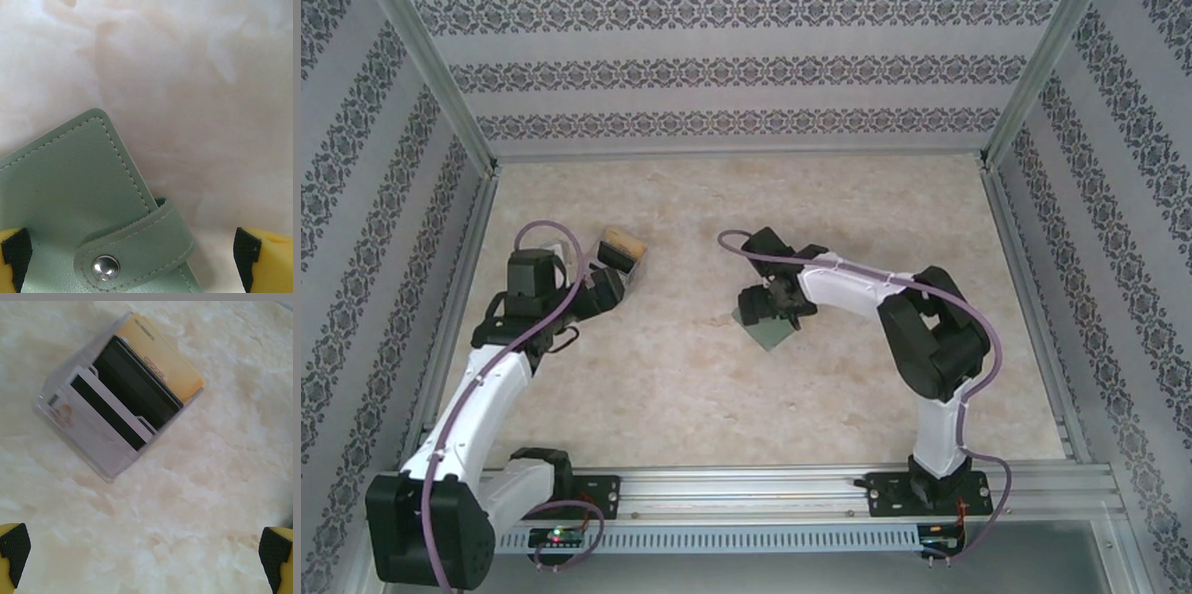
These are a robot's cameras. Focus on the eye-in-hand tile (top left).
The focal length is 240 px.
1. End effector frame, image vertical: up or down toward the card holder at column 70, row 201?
up
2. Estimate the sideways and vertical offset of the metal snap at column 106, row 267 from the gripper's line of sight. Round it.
1 cm to the left / 1 cm down
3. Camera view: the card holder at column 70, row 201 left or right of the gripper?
left
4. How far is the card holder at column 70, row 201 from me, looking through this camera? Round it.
about 9 cm
